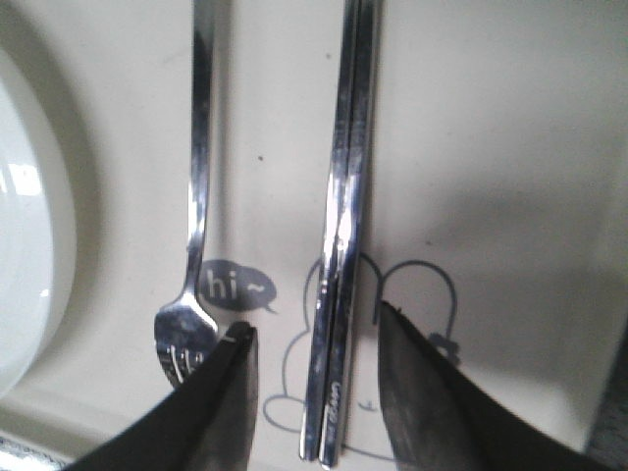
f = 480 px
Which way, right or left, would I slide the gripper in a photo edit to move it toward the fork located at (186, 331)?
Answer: left
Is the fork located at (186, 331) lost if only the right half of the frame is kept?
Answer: yes
